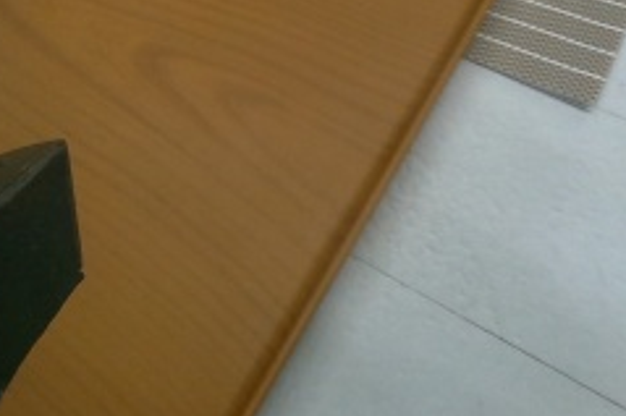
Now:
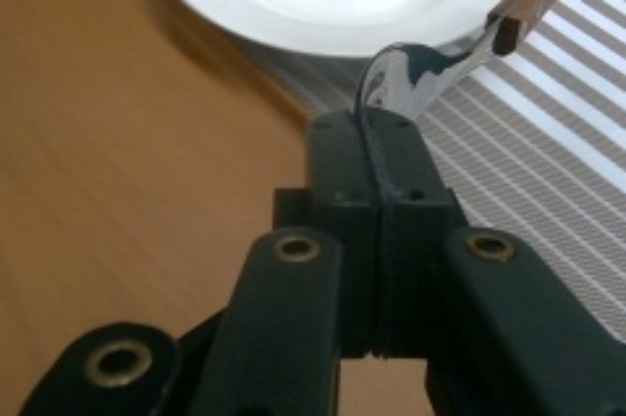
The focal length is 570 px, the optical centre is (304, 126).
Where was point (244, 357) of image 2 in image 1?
on the gripper
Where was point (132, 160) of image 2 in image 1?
out of view
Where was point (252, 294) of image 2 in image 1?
on the gripper
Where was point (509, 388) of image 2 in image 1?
on the gripper
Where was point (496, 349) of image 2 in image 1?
on the gripper
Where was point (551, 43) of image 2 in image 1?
out of view
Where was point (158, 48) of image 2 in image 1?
out of view
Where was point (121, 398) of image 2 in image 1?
on the gripper
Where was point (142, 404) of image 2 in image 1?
on the gripper
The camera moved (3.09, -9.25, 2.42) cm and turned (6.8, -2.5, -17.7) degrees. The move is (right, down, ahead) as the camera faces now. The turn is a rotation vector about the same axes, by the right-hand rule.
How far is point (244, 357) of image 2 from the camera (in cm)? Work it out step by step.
Match in image 1: it moves with the camera, so can't triangulate
Depth ≈ 5.5 cm
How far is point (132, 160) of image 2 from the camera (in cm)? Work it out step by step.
Match in image 1: out of view, so can't triangulate
Depth ≈ 24.9 cm
